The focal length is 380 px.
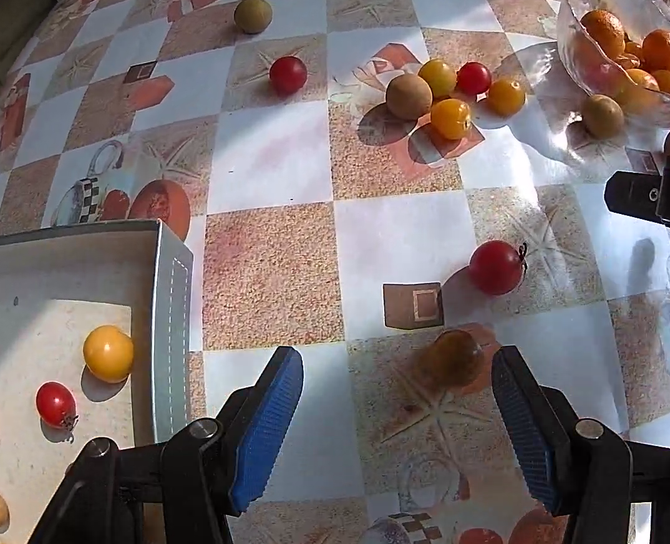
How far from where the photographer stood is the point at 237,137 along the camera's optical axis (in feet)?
0.65

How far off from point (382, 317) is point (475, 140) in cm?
10.8

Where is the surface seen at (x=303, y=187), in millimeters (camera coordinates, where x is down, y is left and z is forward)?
(-41, 16, 185)

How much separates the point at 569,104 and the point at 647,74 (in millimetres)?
61

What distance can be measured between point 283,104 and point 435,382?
0.547 ft

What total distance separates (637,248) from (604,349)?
0.06 m

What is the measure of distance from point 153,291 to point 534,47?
0.906ft

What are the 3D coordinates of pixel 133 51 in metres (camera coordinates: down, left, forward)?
(-0.169, 0.169, 0.240)

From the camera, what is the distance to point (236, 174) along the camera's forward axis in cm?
19.1

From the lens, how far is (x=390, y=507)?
0.14 m

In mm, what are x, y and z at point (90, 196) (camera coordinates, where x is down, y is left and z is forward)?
(-42, 150, 197)

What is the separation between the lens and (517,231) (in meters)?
0.17

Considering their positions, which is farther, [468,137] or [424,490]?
[468,137]

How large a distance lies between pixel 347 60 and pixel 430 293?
0.15 meters

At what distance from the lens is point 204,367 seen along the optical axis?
161mm

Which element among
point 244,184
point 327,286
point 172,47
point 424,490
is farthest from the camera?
point 172,47

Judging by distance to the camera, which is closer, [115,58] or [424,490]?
[424,490]

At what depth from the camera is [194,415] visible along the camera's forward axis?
15.5cm

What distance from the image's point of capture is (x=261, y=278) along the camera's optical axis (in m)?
0.17

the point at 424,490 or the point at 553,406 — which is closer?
the point at 553,406

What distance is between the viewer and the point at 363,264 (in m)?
0.17

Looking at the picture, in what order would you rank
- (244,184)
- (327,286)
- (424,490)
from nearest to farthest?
(424,490), (327,286), (244,184)

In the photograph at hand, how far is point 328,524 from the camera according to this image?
135 millimetres
